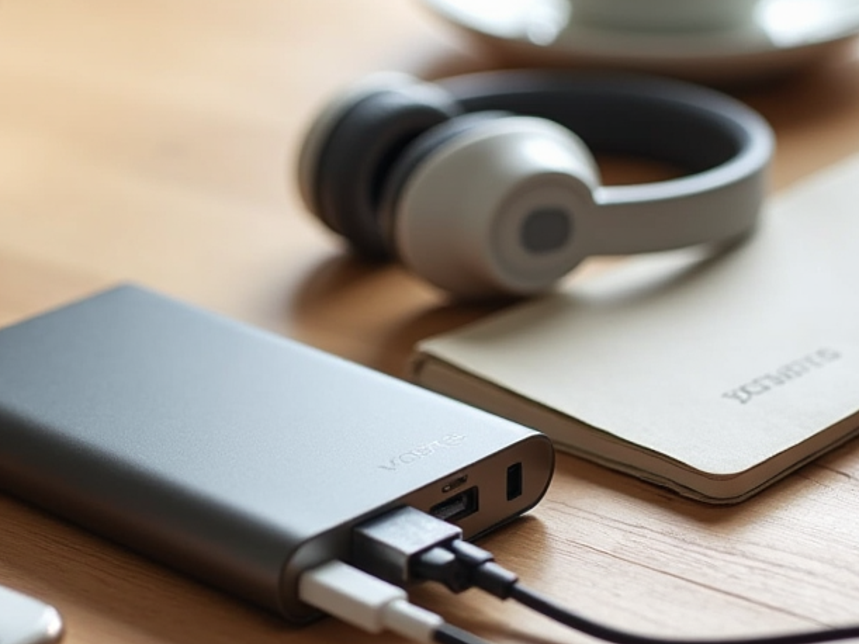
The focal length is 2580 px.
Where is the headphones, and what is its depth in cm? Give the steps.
Position in the image: (529, 175)
Endpoints: (300, 179), (766, 165)
Size in pixels = √((766 - 300)² + (179 - 165)²) = 466 px
Actual size ≈ 13.3 cm
Distance = focal length × actual size / size in pixels = 2580 × 13.3 / 466 = 73.6 cm
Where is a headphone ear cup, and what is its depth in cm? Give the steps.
Position in the image: (494, 204)
Endpoints: (384, 228), (598, 184)
Size in pixels = √((598 - 384)² + (228 - 184)²) = 218 px
Actual size ≈ 6.0 cm
Distance = focal length × actual size / size in pixels = 2580 × 6.0 / 218 = 71.0 cm
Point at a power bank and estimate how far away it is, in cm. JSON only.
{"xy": [210, 440], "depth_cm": 61.4}
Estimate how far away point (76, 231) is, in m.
0.802
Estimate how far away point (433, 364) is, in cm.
68.8
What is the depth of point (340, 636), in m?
0.585
